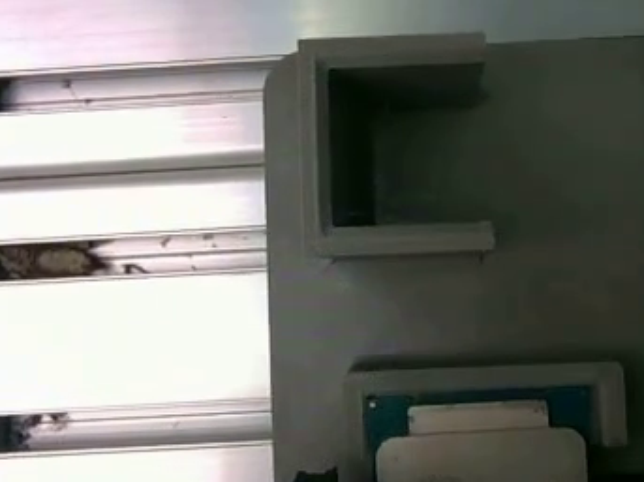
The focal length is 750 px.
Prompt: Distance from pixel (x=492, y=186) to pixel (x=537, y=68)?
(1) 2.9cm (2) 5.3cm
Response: 1

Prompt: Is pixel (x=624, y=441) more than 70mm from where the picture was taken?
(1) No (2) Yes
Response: 2

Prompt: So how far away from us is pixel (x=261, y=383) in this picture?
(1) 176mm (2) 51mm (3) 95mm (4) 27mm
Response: 1

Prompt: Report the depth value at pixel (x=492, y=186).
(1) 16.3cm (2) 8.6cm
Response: 1

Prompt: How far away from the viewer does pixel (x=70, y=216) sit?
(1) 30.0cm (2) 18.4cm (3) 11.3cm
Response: 2

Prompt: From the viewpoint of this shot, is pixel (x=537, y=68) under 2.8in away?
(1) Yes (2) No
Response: 2

